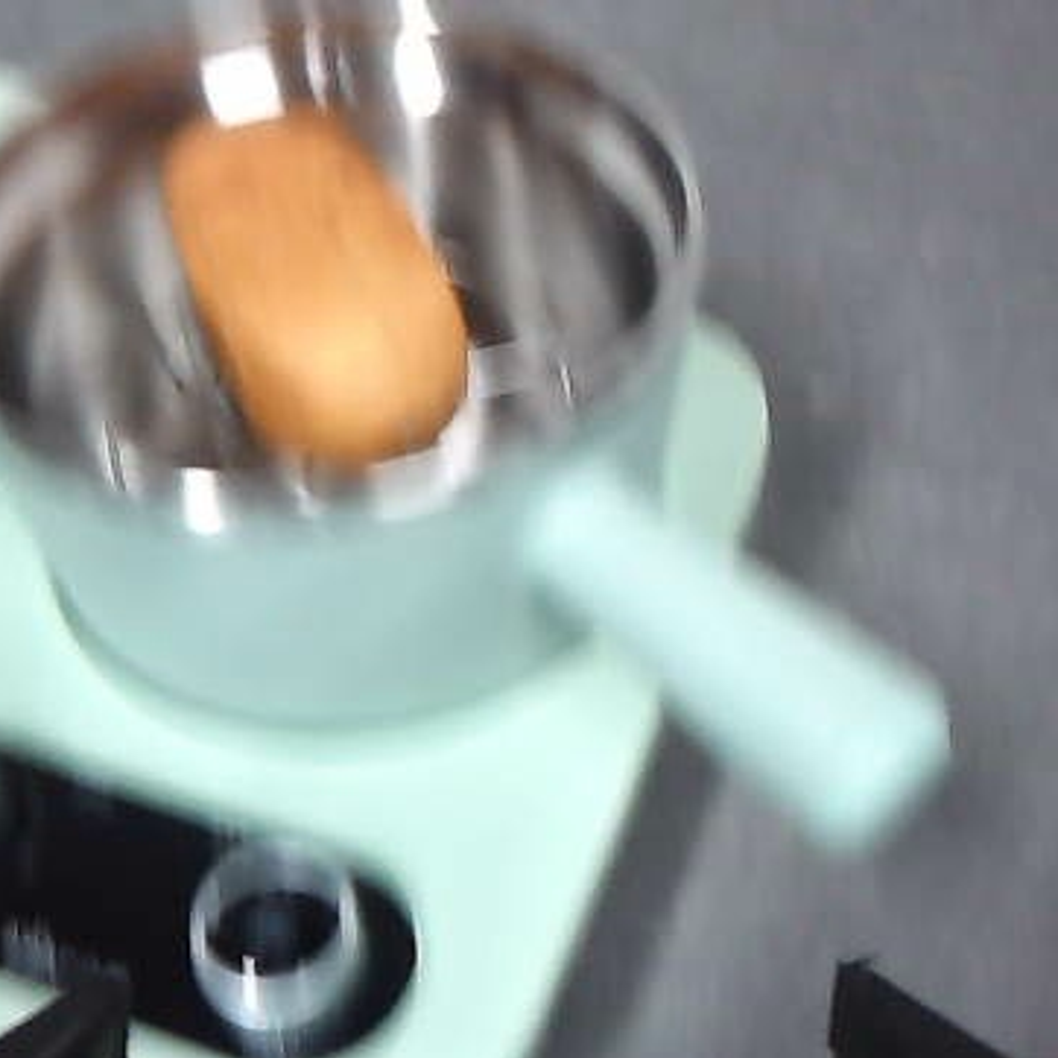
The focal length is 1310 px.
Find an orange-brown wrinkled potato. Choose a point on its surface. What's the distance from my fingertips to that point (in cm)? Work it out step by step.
Where the fingertips would meet: at (486, 1014), depth ≈ 12.3 cm
Orange-brown wrinkled potato: at (325, 305), depth ≈ 26.8 cm
Forward = object depth - fingertip depth = 26.8 - 12.3 = 14.5 cm
Right of the fingertips ≈ -3.2 cm
Down from the fingertips ≈ -10.9 cm
Distance = sqrt(forward^2 + right^2 + down^2) = sqrt(14.5^2 + (-3.2)^2 + (-10.9)^2) = 18.4 cm
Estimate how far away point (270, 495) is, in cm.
22.9
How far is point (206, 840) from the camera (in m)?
0.281
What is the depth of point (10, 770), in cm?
29.2
